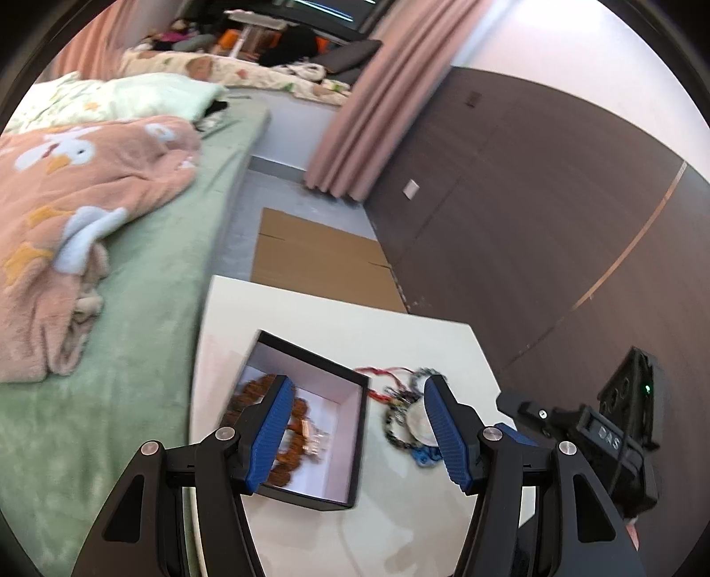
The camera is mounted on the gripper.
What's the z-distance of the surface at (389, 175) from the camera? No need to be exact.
Roughly 155 cm.
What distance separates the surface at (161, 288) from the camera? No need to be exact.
The surface at (161, 288) sits about 24 cm away.
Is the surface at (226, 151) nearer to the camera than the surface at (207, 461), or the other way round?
The surface at (207, 461) sits closer.
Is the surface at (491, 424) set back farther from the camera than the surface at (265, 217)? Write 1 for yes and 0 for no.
0
